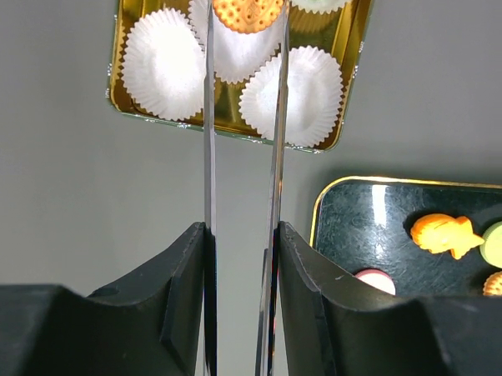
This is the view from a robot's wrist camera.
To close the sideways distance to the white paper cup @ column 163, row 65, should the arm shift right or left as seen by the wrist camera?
Left.
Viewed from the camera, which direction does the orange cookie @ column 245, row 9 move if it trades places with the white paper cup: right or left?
Left.
